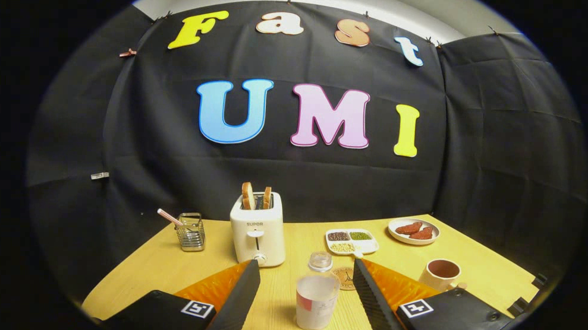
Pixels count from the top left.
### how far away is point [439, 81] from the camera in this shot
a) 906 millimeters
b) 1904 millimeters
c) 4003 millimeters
a) 906 millimeters

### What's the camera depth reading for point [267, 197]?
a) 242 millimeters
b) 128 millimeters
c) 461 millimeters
c) 461 millimeters

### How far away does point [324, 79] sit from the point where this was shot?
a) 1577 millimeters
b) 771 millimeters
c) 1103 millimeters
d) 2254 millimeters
b) 771 millimeters

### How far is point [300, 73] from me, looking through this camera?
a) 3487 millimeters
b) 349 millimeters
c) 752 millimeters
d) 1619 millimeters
c) 752 millimeters

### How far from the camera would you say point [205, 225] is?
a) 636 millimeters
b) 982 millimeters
a) 636 millimeters

